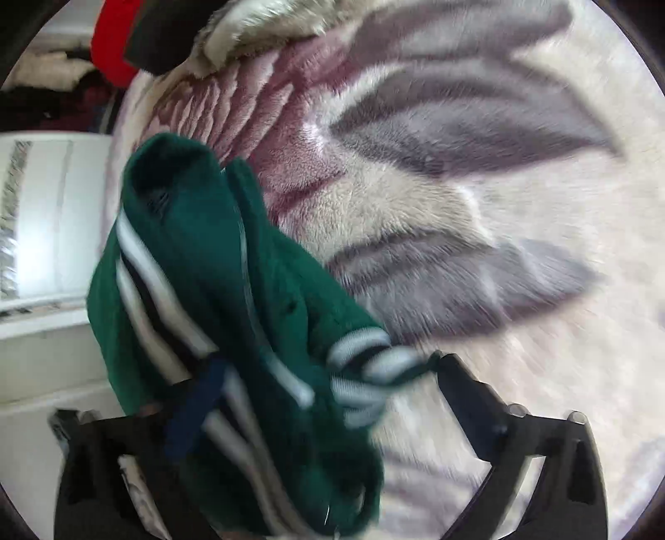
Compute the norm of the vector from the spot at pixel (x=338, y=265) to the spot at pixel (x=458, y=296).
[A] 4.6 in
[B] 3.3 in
B
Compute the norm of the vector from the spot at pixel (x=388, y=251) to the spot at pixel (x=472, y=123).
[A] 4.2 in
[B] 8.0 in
A
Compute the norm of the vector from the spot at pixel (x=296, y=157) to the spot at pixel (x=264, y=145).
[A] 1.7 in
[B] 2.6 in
A
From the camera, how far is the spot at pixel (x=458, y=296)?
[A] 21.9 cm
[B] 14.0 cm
B
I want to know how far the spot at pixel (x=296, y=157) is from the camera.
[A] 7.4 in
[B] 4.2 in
A
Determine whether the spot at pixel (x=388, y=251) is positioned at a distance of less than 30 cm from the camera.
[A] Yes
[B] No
A
